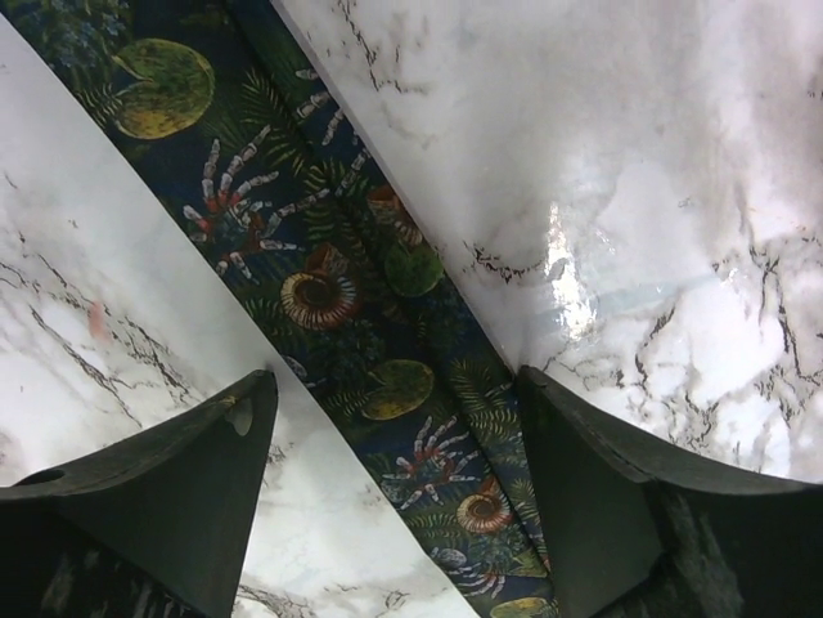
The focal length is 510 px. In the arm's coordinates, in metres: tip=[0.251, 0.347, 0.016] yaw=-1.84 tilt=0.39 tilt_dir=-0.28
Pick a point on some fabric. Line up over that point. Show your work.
Fabric: pixel (201, 89)
Where the gripper would land: (394, 378)
Gap right in the picture ≈ -0.040 m
Gap up in the picture ≈ 0.079 m
Picture right, in the arm's axes = (cos(yaw), sin(yaw)) = (cos(-1.84), sin(-1.84)) = (-0.266, -0.964)
Picture up, in the arm's axes = (-sin(yaw), cos(yaw)) = (0.964, -0.266)
Move = gap right × picture right + gap up × picture up = -0.040 × (-0.266, -0.964) + 0.079 × (0.964, -0.266) = (0.087, 0.018) m
Target = tip + move = (0.251, 0.347) + (0.087, 0.018) = (0.338, 0.365) m
Distance to move = √(0.087² + 0.018²) = 0.089 m
Lined up before the move (within 0.02 m)? 0.089 ≥ 0.02, so no
